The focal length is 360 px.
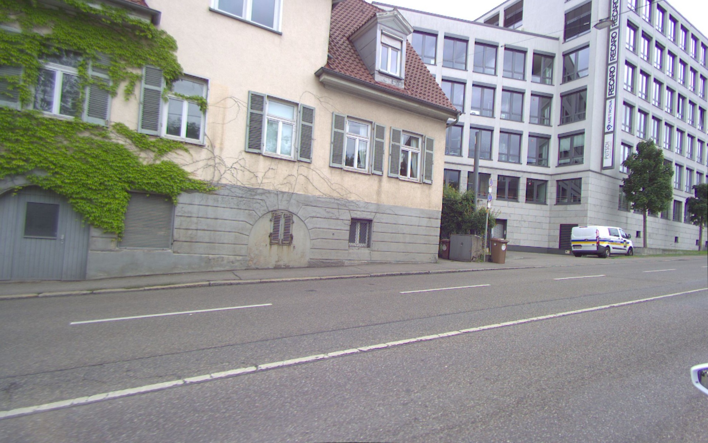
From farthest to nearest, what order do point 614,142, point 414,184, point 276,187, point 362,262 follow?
point 614,142 > point 414,184 > point 362,262 > point 276,187

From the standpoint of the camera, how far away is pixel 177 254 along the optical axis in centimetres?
1005

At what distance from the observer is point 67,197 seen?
8.79 metres

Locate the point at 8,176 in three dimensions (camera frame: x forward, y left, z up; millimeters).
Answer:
(8278, 7939, 1041)

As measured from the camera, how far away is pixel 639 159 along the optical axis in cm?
2817

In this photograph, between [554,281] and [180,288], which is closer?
[180,288]

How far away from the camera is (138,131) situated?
951cm

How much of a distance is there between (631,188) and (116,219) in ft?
113

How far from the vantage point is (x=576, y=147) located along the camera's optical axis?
34.0 m

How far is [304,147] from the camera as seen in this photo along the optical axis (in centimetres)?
1183

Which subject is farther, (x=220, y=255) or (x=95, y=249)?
(x=220, y=255)

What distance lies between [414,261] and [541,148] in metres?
24.1

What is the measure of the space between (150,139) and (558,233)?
30.4m

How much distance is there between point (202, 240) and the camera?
34.2 ft

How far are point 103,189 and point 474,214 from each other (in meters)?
14.0

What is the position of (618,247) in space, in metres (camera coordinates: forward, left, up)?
(24.13, -17.42, -1.48)

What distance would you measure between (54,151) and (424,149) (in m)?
11.6

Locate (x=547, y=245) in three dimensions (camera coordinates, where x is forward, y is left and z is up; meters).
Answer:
(30.83, -16.15, -1.72)

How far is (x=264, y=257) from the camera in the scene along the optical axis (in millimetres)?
11358

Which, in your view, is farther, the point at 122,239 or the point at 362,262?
the point at 362,262

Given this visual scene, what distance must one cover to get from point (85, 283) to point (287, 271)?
15.9ft

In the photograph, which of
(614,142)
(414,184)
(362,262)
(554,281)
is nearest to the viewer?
(554,281)

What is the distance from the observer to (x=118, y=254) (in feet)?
30.7
